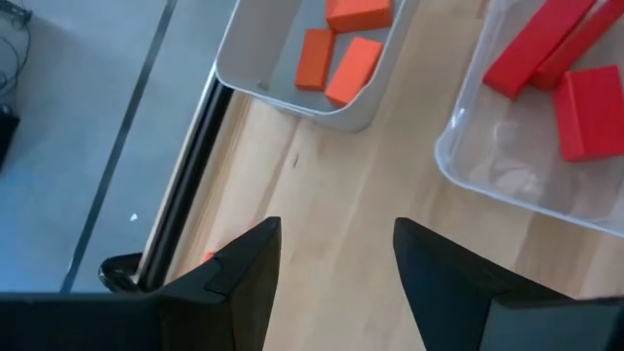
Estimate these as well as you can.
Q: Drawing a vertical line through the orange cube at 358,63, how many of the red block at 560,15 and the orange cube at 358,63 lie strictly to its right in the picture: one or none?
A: one
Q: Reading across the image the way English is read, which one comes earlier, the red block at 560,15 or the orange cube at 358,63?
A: the orange cube
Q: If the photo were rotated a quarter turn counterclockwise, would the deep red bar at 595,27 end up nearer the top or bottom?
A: top
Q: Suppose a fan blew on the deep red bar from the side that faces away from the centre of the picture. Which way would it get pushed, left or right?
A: left
